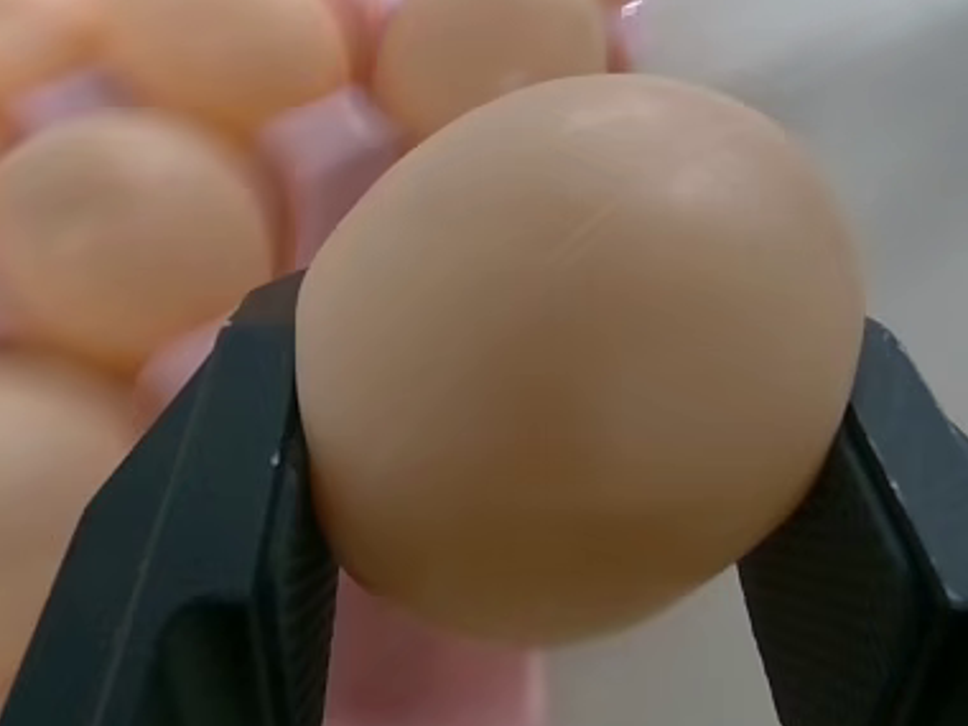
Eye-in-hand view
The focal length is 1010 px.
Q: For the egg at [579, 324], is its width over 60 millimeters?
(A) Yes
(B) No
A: B
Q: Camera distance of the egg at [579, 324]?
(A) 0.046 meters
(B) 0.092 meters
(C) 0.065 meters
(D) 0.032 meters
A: C
